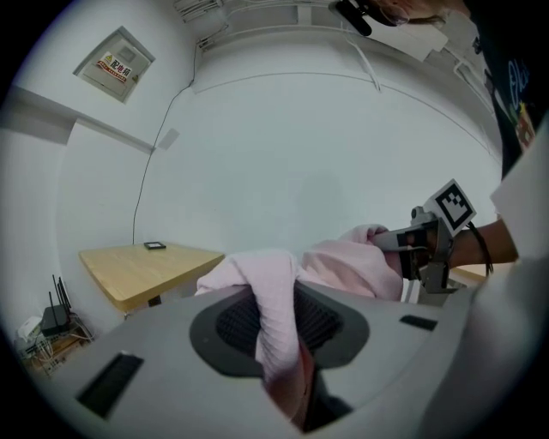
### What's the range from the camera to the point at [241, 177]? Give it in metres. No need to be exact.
~0.73 metres

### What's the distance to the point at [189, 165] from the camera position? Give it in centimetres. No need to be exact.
~78 centimetres

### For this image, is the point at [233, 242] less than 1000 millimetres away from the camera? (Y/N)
Y

